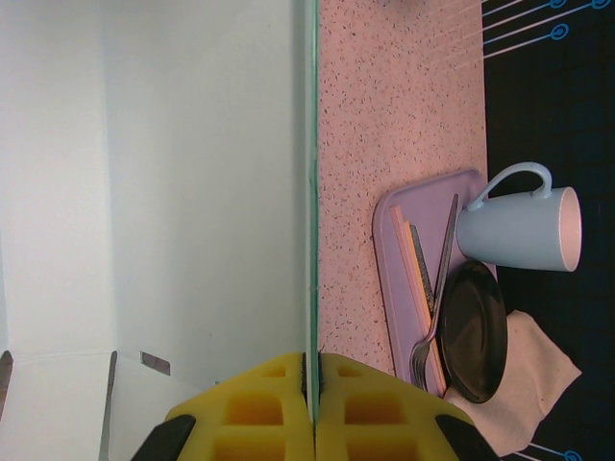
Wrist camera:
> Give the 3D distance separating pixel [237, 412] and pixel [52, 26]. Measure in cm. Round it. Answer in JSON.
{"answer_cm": 18}
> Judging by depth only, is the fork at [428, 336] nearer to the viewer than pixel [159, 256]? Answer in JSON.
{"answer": false}
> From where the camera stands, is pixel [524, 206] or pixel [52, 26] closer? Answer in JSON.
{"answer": "pixel [52, 26]"}
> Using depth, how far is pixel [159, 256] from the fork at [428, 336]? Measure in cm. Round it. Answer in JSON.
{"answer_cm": 29}
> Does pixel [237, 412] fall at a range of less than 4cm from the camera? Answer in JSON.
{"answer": false}
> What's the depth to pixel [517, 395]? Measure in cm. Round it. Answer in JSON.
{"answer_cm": 43}
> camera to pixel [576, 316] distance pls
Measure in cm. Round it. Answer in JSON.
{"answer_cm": 43}
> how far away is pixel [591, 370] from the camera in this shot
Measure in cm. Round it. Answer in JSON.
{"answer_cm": 42}
